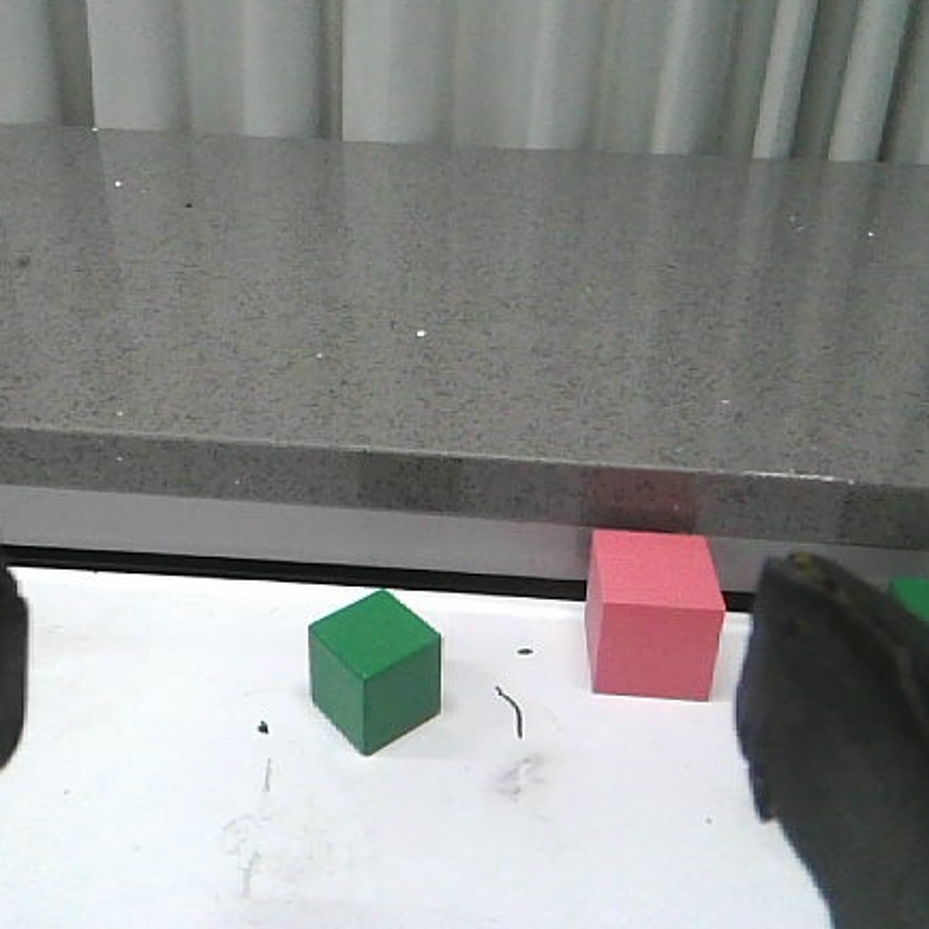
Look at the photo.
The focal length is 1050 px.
Counting objects from the left edge of the photo, would the green cube at pixel <375, 651> be counted before the red block at pixel <656, 606>?
Answer: yes
When the red block at pixel <656, 606> and the green cube at pixel <375, 651> are slid together sideways, which edge of the green cube at pixel <375, 651> makes contact, right or left?
Answer: right
